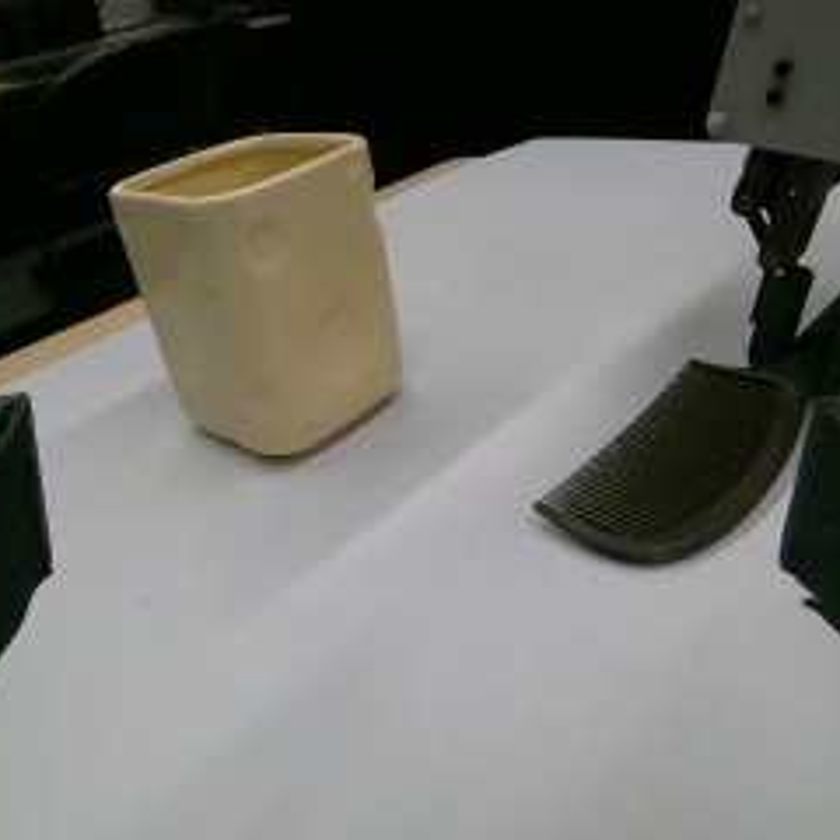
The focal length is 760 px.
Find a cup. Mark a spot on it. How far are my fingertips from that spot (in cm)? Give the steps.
Where the fingertips would meet: at (428, 434), depth ~ 11.2 cm
Cup: at (250, 229), depth ~ 25.6 cm
Ahead = object depth - fingertip depth = 25.6 - 11.2 = 14.4 cm
Right of the fingertips ~ -4.7 cm
Down from the fingertips ~ -6.6 cm
Distance = sqrt(ahead**2 + right**2 + down**2) = sqrt(14.4**2 + (-4.7)**2 + (-6.6)**2) = 16.5 cm
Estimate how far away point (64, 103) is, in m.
1.03
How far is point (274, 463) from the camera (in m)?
0.31
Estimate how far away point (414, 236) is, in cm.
52.2
